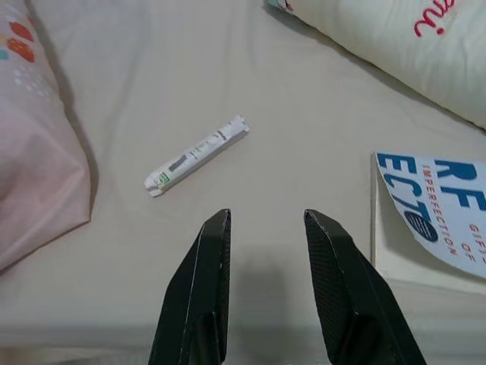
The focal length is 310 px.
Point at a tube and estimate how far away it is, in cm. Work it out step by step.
Pixel: (197, 154)
Opposite edges: (146, 190), (244, 122)
Apparent size = √((244 - 146)² + (190 - 122)²) = 119 px
Actual size ≈ 14.7 cm
Distance from the camera = focal length · actual size / apparent size = 310 · 14.7 / 119 = 38.3 cm
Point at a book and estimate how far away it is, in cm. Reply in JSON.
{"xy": [430, 220], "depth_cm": 28.9}
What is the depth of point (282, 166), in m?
0.372
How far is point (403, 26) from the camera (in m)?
0.367
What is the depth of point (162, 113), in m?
0.427
